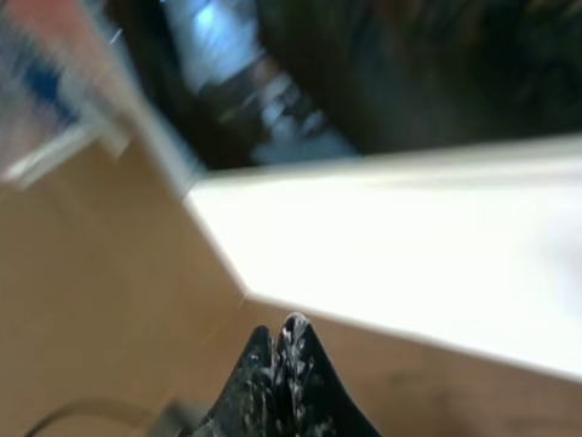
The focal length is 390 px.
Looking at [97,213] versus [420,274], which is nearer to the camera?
[420,274]

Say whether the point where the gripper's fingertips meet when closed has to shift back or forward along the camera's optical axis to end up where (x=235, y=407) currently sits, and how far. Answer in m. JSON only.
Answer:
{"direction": "back", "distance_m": 0.033}

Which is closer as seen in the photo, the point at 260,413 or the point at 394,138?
the point at 260,413

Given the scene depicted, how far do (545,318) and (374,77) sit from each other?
1.505ft

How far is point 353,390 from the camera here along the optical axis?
29.38 inches

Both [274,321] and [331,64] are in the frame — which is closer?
[331,64]

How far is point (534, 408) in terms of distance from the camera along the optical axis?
59.5cm

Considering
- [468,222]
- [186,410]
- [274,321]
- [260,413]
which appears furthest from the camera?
[274,321]

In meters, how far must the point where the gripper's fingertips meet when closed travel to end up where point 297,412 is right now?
0.034

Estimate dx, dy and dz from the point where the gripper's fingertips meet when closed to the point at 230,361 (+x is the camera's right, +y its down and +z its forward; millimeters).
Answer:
(-142, 312, 857)

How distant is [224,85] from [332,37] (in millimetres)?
246

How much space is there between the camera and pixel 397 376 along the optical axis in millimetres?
730

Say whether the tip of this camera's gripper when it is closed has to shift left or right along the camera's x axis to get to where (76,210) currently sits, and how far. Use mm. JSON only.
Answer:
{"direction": "left", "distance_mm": 449}

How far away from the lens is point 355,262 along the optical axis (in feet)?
2.457

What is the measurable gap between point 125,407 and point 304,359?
39.75 inches

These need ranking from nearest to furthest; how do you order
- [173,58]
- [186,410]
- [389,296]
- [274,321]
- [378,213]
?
[186,410] < [378,213] < [389,296] < [173,58] < [274,321]

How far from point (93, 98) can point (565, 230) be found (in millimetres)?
870

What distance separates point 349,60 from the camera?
68.7cm

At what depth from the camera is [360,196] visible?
0.632m

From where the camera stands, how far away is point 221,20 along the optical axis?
74.1cm

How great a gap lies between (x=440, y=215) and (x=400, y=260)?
0.441ft

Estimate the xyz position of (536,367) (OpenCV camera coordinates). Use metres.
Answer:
(0.388, 0.235, 0.636)

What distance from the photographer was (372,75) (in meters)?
0.690

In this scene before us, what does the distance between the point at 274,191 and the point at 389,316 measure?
0.337 meters

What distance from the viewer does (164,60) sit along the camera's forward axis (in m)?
0.848

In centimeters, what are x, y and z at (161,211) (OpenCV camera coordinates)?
(-31.6, -1.6, 95.0)

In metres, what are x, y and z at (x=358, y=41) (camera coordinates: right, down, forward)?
(0.115, -0.303, 0.678)
